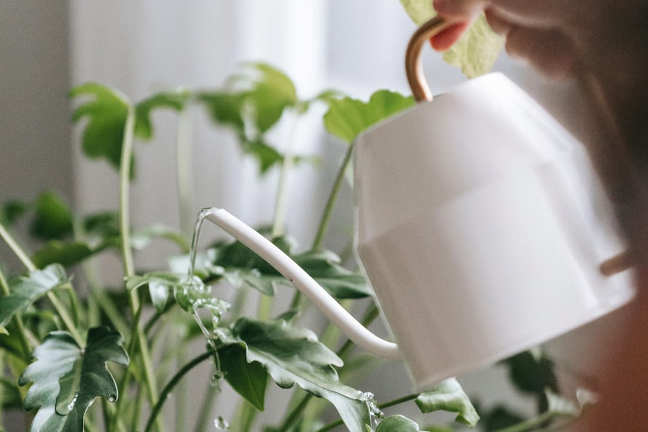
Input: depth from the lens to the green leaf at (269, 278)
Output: approximately 68.0 cm
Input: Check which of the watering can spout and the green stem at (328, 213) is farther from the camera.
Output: the green stem
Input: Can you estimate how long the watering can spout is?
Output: approximately 12.8 cm
